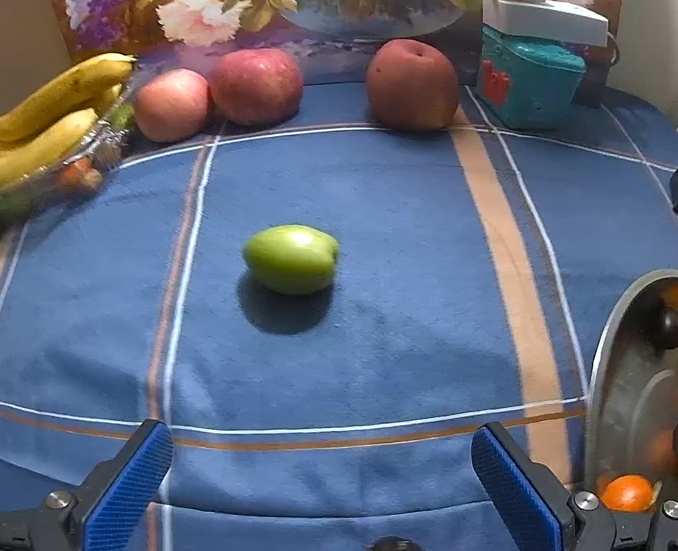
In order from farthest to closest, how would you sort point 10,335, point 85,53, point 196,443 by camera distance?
point 85,53 → point 10,335 → point 196,443

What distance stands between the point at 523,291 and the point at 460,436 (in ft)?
0.304

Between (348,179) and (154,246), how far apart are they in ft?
0.460

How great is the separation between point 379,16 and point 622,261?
285 millimetres

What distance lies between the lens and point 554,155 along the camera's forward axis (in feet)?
0.854

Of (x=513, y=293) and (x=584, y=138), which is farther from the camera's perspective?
(x=584, y=138)

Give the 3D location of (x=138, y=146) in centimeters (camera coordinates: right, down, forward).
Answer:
(-18.4, -12.6, 28.6)

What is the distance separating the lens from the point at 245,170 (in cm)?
25.3

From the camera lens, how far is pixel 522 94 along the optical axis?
0.817 feet

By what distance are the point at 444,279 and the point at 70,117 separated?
315 mm

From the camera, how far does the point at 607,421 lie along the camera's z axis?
152 millimetres

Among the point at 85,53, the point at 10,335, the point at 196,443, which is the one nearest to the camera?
the point at 196,443

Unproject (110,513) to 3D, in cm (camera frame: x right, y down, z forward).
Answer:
(-5.3, 5.4, 5.8)

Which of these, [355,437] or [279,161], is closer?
[355,437]

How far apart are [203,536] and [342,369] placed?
0.367 feet

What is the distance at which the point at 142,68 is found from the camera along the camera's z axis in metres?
0.279

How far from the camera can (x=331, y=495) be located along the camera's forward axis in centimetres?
14.4

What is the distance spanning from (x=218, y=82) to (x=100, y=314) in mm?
201

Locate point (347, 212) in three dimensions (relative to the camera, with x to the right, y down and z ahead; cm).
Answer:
(0.6, -4.0, 22.7)

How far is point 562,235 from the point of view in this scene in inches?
8.46

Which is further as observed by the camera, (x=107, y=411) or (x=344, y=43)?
(x=344, y=43)

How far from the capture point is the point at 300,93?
274 mm

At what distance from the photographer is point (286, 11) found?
26.0cm
